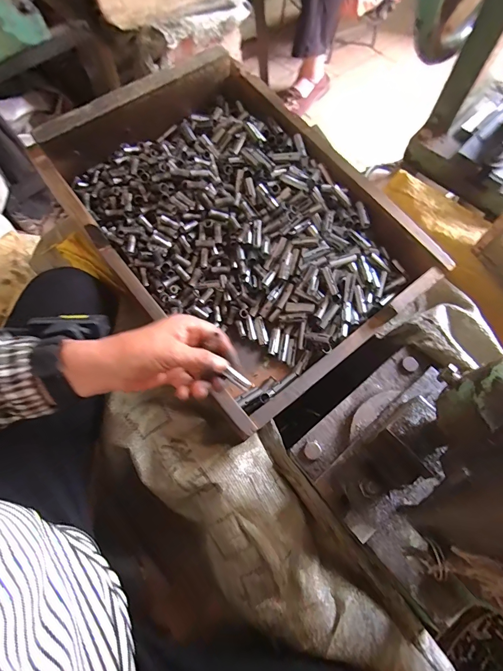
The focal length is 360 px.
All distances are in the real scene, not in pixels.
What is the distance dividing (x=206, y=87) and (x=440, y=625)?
28.53 inches

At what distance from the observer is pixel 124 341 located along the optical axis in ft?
1.08

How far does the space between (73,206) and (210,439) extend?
33.2 cm

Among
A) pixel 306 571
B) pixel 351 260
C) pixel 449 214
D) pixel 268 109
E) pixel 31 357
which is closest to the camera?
pixel 31 357

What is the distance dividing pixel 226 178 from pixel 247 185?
31mm

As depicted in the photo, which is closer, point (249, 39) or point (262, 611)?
point (262, 611)

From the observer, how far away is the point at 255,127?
0.52m

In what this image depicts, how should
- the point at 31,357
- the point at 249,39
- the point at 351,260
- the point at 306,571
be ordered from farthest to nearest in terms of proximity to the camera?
1. the point at 249,39
2. the point at 351,260
3. the point at 306,571
4. the point at 31,357

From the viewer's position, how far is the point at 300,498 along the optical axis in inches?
16.74

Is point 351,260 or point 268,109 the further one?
point 268,109

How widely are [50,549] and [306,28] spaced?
134.5cm

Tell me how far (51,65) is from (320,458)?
1321 mm

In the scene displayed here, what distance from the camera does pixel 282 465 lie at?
1.449ft

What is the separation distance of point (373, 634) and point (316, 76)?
145.7cm

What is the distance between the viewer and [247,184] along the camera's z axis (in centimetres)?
50.0

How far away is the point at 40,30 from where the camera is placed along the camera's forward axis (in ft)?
2.50

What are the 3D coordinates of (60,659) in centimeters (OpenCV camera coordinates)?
(-13.2, 22.3, 25.0)

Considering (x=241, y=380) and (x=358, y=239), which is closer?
(x=241, y=380)

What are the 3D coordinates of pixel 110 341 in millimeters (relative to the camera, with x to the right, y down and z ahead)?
(-130, 6, 334)

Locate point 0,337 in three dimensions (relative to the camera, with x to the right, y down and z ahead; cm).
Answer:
(-23.5, 0.2, 33.8)

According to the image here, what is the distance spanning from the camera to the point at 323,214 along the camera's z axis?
491 mm

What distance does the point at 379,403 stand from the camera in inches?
16.87

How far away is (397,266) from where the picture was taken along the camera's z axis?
50.2 cm
